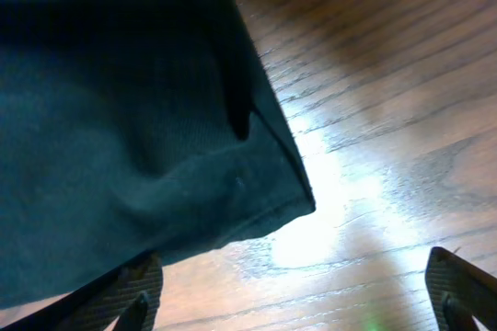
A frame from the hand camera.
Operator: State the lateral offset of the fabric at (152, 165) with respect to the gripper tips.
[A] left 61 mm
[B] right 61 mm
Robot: A
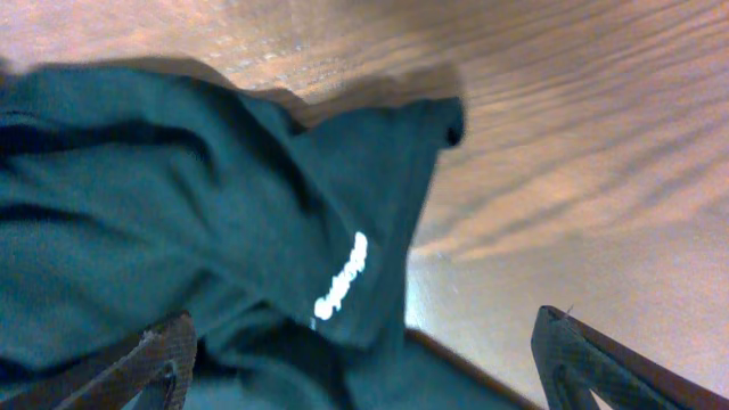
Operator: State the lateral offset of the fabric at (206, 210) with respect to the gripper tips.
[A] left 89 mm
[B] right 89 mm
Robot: A
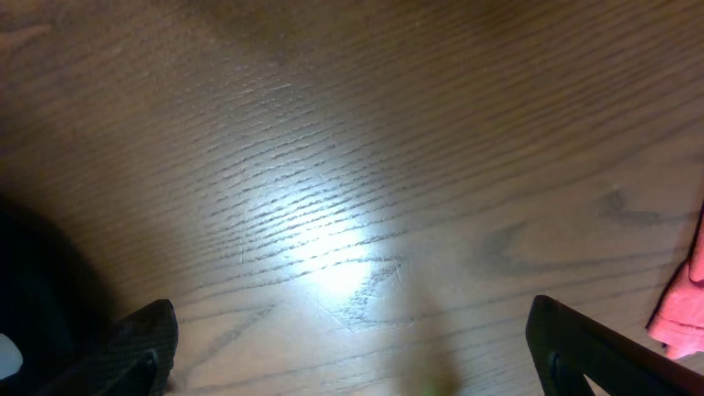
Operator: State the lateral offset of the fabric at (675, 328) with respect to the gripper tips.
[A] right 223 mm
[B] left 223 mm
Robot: A
